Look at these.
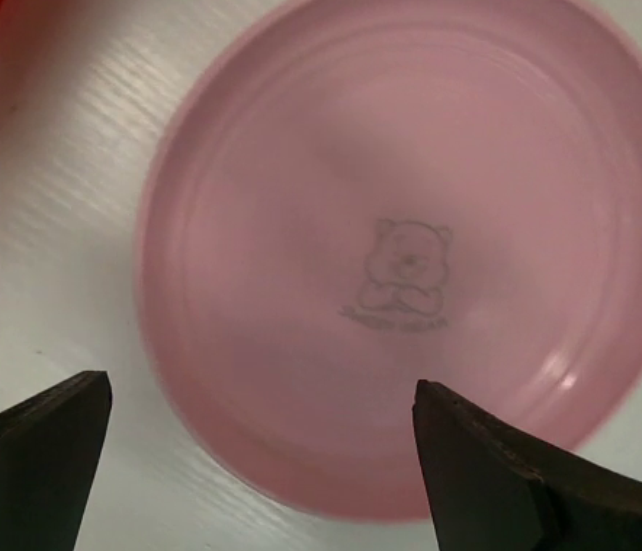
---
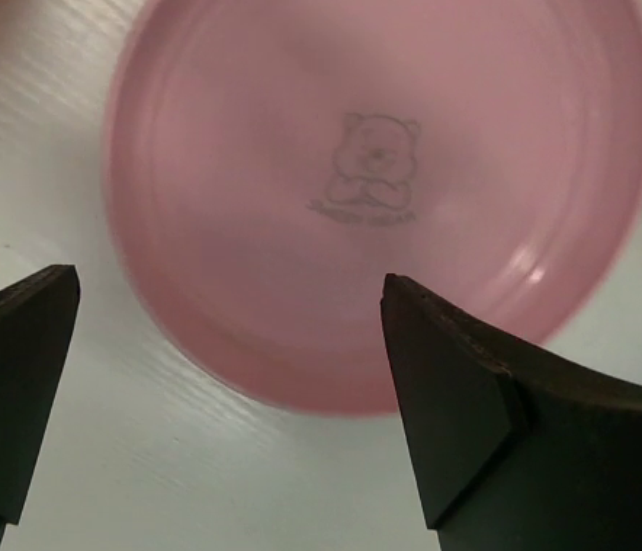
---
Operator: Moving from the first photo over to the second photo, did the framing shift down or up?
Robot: down
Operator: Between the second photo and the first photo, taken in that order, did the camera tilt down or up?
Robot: up
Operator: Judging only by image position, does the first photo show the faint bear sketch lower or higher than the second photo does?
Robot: lower
